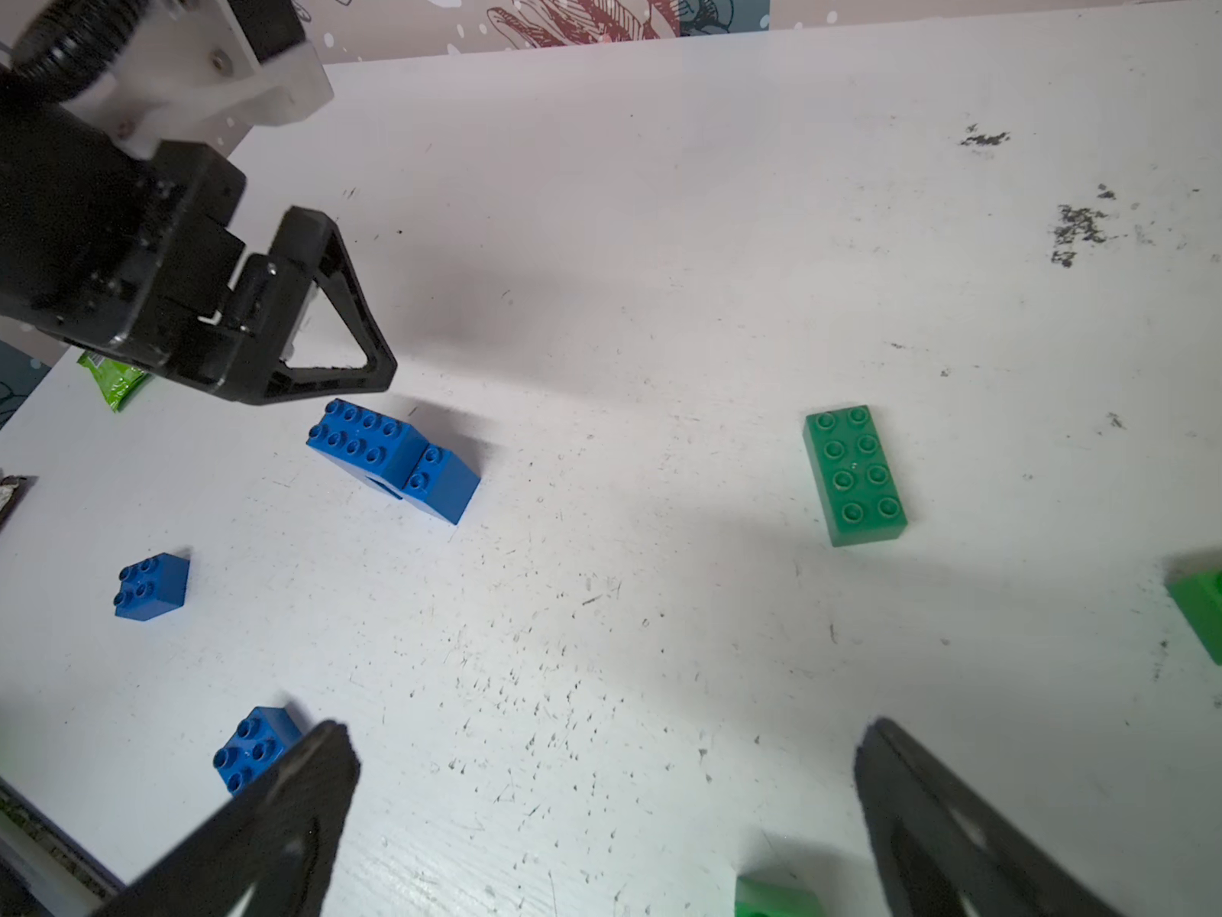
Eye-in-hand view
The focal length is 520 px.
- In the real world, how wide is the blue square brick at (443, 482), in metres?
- Approximately 0.039 m
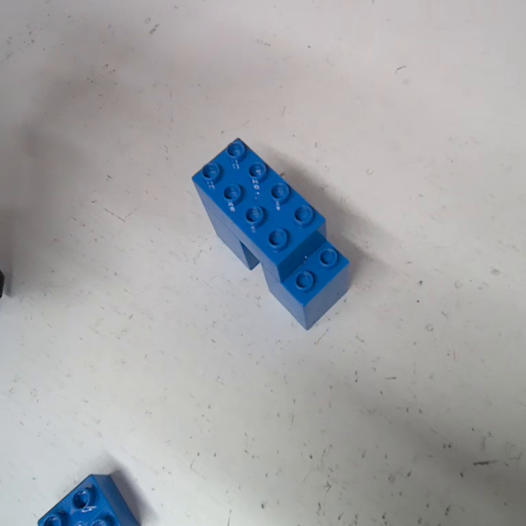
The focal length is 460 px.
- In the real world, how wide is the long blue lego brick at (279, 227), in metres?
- Approximately 0.033 m
